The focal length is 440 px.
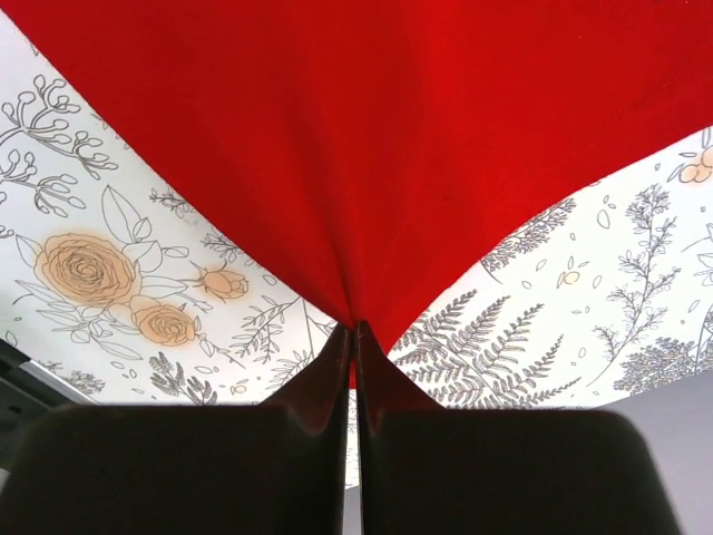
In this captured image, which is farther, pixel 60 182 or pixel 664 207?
pixel 664 207

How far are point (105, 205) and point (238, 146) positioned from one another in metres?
0.062

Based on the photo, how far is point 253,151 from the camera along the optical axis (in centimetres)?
14.9

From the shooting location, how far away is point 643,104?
155mm

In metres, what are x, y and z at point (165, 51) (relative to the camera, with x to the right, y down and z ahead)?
(-0.059, -0.067, 0.132)

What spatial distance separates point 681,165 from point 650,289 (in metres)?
0.068

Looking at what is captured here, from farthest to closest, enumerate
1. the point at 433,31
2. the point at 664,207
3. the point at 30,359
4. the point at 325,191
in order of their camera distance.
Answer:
the point at 30,359
the point at 664,207
the point at 325,191
the point at 433,31

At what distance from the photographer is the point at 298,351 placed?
0.738 ft

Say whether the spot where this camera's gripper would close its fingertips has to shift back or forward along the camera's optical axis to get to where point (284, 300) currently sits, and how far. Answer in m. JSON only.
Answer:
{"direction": "forward", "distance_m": 0.054}

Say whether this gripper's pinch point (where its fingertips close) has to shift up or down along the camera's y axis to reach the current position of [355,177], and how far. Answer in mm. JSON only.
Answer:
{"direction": "up", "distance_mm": 52}

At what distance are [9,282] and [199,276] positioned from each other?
80mm

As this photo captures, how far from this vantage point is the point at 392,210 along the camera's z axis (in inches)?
6.37

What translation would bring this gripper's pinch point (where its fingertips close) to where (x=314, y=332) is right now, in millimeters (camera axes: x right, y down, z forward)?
(-19, 11, 68)

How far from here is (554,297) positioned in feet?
0.705

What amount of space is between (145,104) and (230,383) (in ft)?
0.489

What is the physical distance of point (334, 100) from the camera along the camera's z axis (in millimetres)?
140

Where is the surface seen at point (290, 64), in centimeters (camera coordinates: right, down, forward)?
(-2.1, -6.4, 13.4)

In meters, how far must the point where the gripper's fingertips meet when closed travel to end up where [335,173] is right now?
0.054

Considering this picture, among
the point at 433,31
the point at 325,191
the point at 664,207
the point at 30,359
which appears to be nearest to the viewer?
the point at 433,31

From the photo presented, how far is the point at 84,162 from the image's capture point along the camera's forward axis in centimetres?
15.6

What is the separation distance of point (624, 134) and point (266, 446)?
0.180 meters

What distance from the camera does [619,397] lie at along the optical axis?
0.271 meters

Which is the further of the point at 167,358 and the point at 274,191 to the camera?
the point at 167,358

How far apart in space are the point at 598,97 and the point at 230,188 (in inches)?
5.29

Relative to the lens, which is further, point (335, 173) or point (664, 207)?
point (664, 207)

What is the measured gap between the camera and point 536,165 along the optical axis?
6.52 inches

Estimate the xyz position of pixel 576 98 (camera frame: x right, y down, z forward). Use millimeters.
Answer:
(77, -61, 152)
